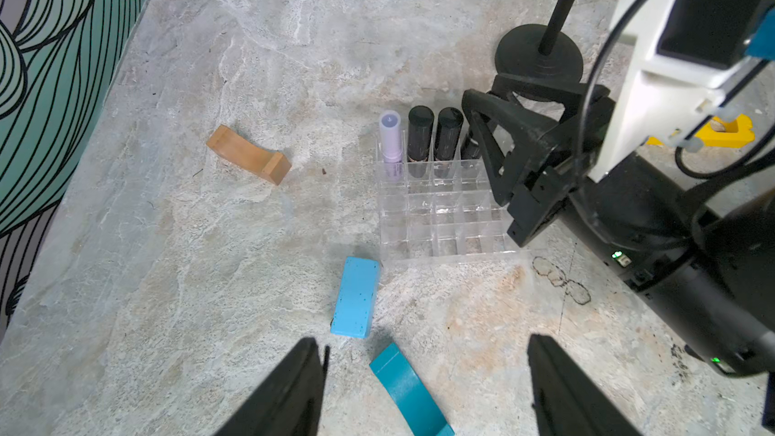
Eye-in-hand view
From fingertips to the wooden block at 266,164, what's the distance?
roughly 27.9 cm
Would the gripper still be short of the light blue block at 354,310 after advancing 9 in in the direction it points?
Nope.
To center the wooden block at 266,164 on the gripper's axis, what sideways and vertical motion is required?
The in-plane displacement from the gripper axis to the wooden block at 266,164 amounts to 16.3 cm to the left and 4.2 cm down.
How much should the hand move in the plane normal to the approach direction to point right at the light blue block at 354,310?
Aligning the claw with the light blue block at 354,310 in the tool frame takes 5.7 cm to the left and 11.2 cm down.
